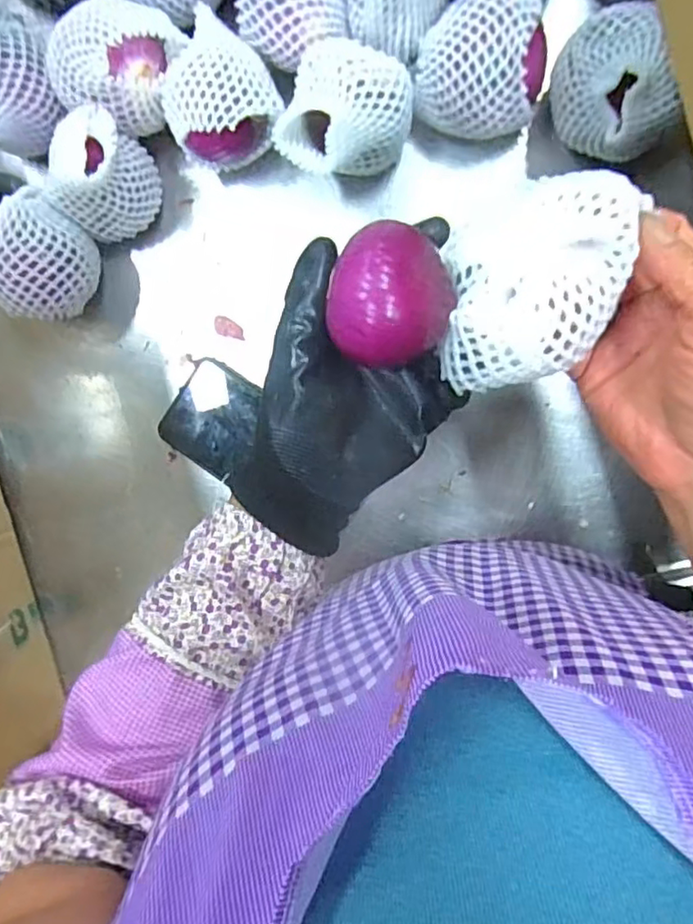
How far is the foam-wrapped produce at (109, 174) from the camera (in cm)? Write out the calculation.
Opposite edges: (56, 125), (154, 221)
Real size ≈ 10.1 cm
Size in the image = √((154 - 56)² + (221 - 125)²) = 137 px
Focal length ≈ 620 px
Depth = focal length × real size / size in the image = 620 × 10.1 / 137 = 45.7 cm
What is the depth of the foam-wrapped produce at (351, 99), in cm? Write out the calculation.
Opposite edges: (273, 127), (411, 126)
Real size ≈ 9.6 cm
Size in the image = √((411 - 273)² + (127 - 126)²) = 138 px
Depth = focal length × real size / size in the image = 620 × 9.6 / 138 = 43.1 cm
